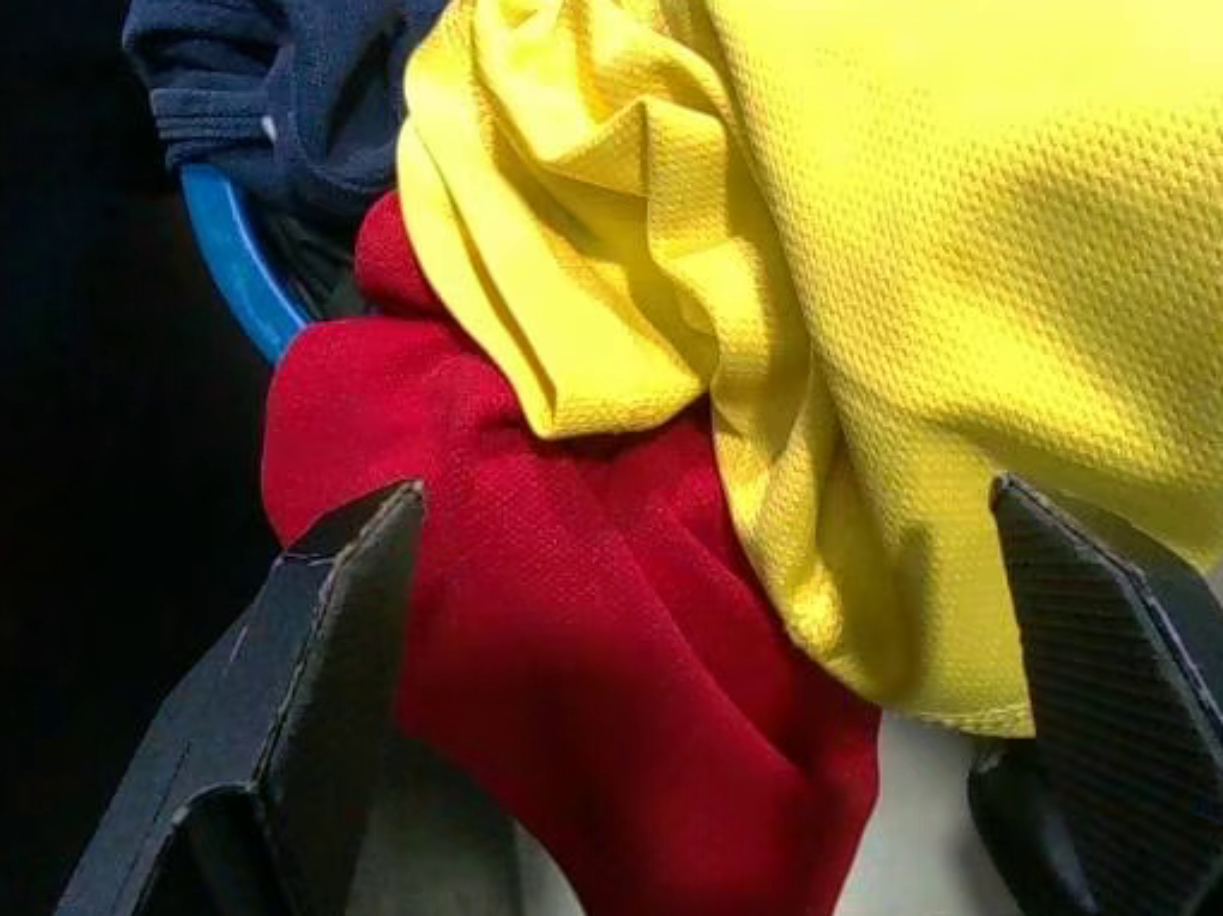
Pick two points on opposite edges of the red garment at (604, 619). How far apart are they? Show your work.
Actual span ≈ 15.6 cm
Edges: (326, 325), (845, 874)
Span in pixels = √((845 − 326)² + (874 − 325)²) = 755 px
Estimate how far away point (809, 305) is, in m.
0.140
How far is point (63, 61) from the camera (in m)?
0.243
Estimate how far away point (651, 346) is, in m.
0.177
